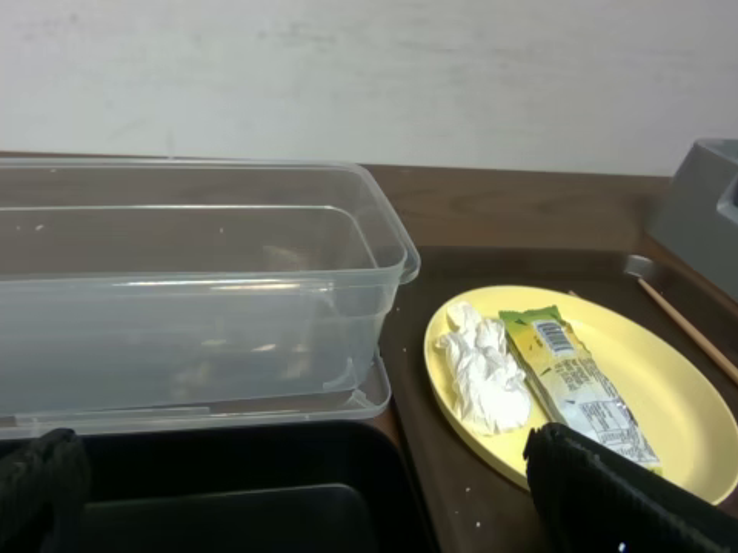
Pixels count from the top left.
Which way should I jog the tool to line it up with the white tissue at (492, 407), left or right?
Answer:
Right, I think.
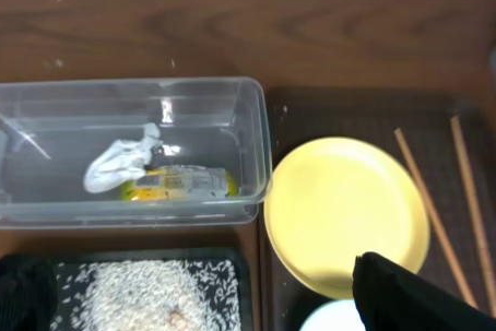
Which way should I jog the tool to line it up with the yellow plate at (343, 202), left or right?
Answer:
Right, I think.
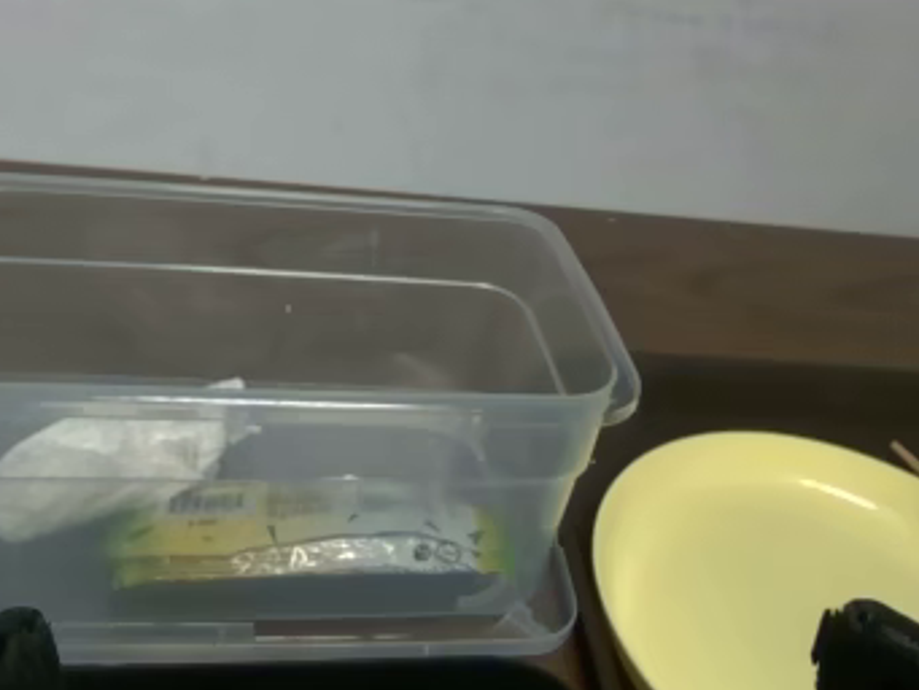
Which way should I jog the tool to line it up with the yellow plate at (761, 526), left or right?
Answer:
Right, I think.
